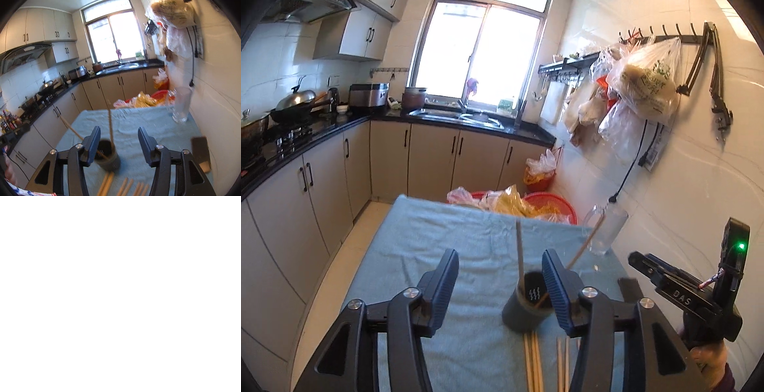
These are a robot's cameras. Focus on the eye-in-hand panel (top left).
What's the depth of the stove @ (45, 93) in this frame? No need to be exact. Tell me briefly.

1.1 metres.

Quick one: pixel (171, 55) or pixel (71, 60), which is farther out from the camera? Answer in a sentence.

Pixel (71, 60) is further.

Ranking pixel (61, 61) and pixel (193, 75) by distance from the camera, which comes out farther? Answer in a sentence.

Pixel (61, 61) sits farther back.

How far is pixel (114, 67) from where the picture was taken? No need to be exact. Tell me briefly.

1.7 metres.

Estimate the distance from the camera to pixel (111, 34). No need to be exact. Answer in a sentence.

The camera is 1.6 metres from pixel (111, 34).

